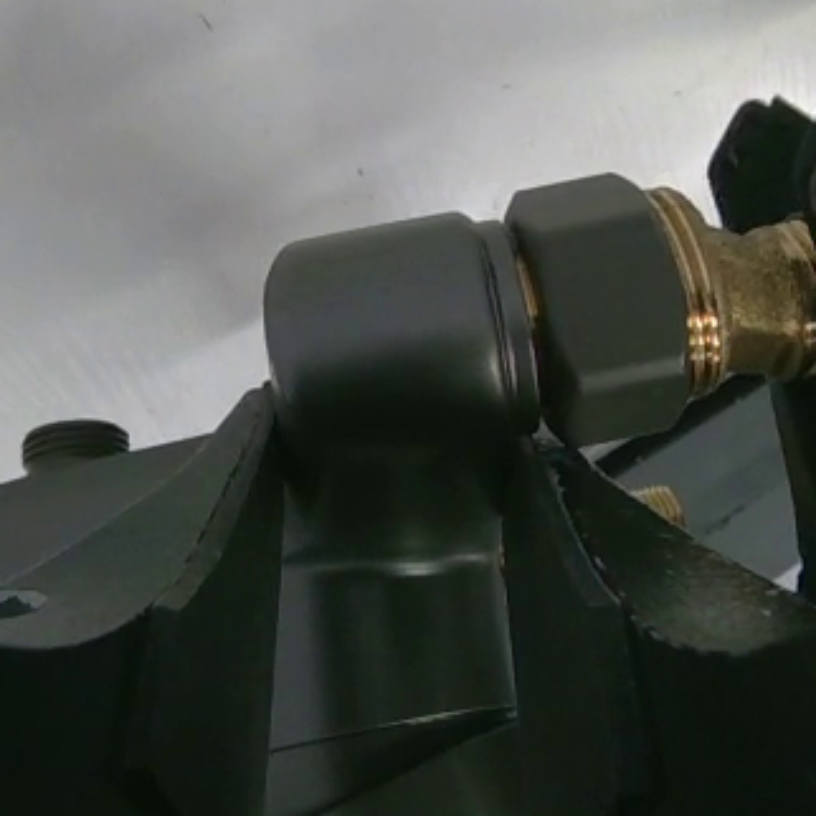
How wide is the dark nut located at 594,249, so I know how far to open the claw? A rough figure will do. 0.02m
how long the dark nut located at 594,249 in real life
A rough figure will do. 0.03m
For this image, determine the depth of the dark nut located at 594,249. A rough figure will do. 0.12m
